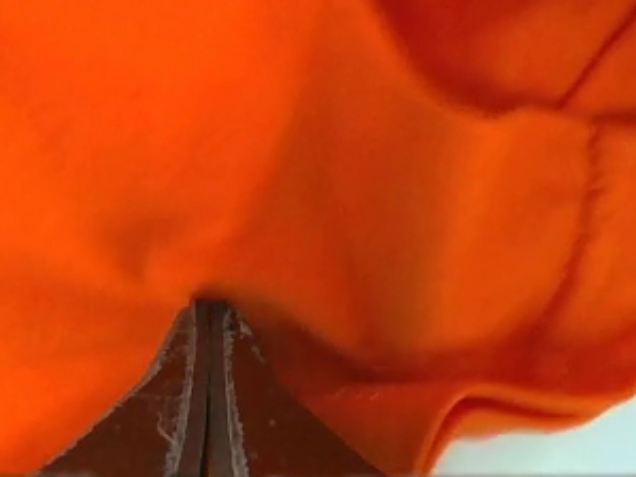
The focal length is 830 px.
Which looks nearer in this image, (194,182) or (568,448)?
(194,182)

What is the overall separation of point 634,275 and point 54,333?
107 millimetres

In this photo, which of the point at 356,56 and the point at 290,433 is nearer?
the point at 290,433

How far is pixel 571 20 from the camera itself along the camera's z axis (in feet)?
0.473

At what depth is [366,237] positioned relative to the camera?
150 mm

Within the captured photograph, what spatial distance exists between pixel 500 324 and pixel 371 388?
0.027m

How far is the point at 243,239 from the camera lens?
152mm

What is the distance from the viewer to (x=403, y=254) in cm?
14.9

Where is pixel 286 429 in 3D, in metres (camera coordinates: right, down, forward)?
(-0.004, 0.021, 0.093)

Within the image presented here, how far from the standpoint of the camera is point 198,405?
99mm

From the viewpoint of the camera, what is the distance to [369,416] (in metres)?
0.155

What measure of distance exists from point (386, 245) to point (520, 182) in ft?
0.083

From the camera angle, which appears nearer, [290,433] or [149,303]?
[290,433]

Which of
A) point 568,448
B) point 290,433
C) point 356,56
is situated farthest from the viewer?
point 568,448

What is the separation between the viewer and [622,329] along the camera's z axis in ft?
0.526

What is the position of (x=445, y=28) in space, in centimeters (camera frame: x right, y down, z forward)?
(2.1, -3.6, 14.4)

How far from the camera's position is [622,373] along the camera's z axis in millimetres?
159

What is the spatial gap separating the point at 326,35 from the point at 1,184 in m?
0.062

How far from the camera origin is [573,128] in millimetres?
148

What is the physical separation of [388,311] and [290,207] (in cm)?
2.6

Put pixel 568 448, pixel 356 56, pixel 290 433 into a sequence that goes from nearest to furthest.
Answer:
pixel 290 433 → pixel 356 56 → pixel 568 448

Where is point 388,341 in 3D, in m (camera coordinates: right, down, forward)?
(0.012, 0.019, 0.154)
